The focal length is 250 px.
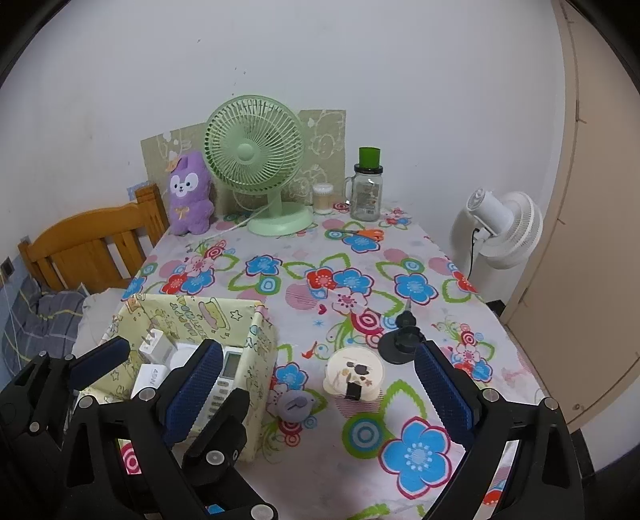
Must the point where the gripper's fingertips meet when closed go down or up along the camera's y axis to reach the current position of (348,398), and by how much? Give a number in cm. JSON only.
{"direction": "down", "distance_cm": 10.8}

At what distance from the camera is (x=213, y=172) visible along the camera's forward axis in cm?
46.3

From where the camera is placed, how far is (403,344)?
30.1cm

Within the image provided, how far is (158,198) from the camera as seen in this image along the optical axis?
59.5 centimetres

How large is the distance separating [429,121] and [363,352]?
687mm

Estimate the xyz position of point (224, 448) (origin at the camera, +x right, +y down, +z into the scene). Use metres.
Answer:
(-0.037, 0.069, 0.074)

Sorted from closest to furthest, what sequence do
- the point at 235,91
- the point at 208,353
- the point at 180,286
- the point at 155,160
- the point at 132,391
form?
1. the point at 208,353
2. the point at 132,391
3. the point at 180,286
4. the point at 235,91
5. the point at 155,160

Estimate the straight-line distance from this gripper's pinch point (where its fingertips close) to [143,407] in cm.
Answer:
9.3

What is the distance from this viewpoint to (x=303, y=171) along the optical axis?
0.652 metres

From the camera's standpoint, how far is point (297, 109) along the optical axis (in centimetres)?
54.3

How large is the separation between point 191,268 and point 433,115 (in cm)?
78.1

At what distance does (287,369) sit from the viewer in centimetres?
29.5

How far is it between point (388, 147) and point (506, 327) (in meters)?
1.270

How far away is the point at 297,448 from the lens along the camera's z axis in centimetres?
21.3

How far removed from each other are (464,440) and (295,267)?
421 millimetres

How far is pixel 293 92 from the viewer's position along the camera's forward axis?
51.0 centimetres

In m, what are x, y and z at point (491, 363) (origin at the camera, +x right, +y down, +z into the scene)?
(0.251, 0.129, 0.273)

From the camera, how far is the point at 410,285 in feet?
1.361

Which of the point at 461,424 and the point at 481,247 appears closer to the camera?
the point at 461,424

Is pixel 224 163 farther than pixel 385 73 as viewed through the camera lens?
No

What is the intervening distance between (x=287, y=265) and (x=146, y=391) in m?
0.411

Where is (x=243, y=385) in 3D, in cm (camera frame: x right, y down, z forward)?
(-6.2, 9.3, 18.3)

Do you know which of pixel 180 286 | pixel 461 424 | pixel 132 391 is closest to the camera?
pixel 461 424

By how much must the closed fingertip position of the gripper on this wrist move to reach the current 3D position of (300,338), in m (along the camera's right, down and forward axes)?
(-0.026, 0.053, 0.204)

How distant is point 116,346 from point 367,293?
1.177 feet

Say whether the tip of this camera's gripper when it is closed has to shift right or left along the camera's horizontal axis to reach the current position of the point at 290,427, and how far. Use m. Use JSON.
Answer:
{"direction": "left", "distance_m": 0.031}

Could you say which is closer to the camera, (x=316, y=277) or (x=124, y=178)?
(x=316, y=277)
